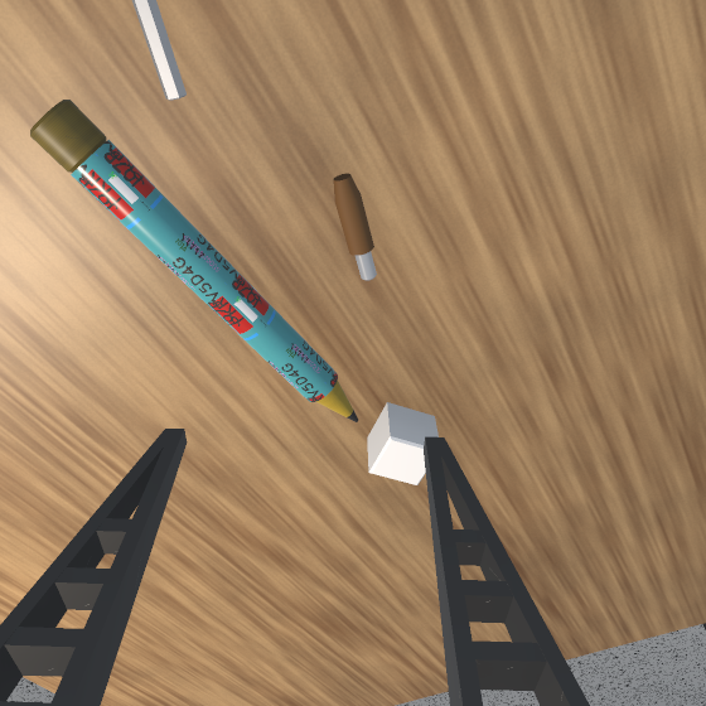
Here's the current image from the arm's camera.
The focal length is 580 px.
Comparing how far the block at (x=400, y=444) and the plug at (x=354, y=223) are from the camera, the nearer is the plug.
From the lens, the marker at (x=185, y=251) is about 180 mm away.
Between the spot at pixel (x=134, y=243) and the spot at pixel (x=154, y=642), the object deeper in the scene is the spot at pixel (x=154, y=642).
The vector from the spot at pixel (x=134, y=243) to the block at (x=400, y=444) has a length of 119 mm.
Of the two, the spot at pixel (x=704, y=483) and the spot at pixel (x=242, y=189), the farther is the spot at pixel (x=704, y=483).
